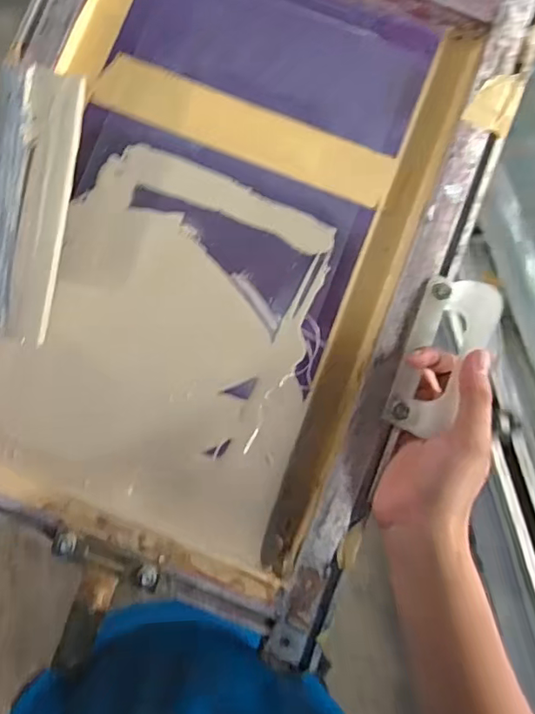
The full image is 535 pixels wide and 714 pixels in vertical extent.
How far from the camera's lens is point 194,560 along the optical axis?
42.5cm

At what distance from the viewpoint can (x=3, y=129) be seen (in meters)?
0.31

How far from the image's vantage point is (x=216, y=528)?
438mm

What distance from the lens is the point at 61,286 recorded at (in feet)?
1.36

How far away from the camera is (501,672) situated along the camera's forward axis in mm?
419

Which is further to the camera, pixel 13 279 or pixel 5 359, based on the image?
pixel 5 359

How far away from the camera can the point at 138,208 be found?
0.42m

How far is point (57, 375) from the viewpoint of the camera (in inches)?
16.70

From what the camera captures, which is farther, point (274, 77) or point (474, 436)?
point (274, 77)

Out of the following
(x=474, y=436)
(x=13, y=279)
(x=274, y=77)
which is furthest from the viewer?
(x=274, y=77)

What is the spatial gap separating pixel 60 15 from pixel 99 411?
32.4cm

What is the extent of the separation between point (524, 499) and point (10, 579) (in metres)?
1.10

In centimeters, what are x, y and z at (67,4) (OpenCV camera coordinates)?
(-16.2, -28.7, 37.3)

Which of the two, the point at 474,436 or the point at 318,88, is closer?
the point at 474,436

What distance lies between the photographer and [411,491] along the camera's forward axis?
0.41 meters

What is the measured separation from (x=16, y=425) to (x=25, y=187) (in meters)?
0.19

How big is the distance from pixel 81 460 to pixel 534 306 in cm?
75.2

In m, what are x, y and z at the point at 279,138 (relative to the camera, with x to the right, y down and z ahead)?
(0.009, -0.192, 0.446)

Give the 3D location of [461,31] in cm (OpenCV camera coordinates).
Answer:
(16.2, -27.8, 44.5)

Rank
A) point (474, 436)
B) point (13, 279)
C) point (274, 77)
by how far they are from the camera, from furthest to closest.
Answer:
point (274, 77)
point (474, 436)
point (13, 279)

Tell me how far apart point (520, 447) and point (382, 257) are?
1.503 feet

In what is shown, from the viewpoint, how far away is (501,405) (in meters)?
0.82

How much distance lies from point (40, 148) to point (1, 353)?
0.17 meters
